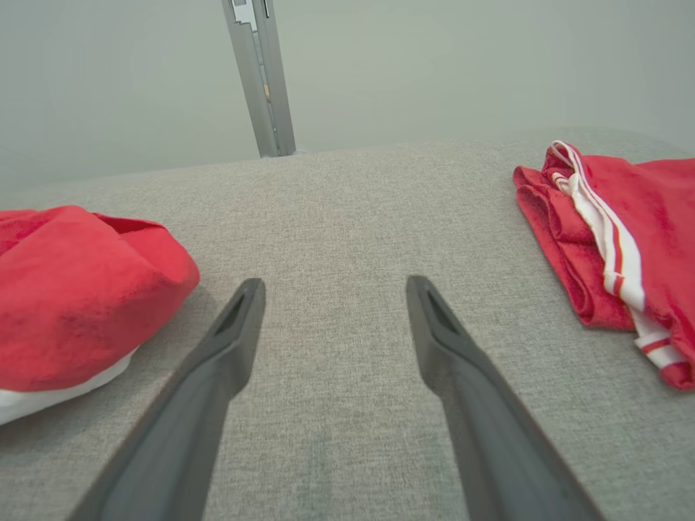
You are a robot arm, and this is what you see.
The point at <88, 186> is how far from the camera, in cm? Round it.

Approximately 37 cm

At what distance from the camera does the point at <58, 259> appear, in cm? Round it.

Approximately 16 cm

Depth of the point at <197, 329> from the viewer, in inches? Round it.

Approximately 8 in

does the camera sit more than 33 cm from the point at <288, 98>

Yes

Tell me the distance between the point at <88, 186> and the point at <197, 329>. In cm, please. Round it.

Approximately 29 cm

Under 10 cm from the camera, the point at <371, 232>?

No

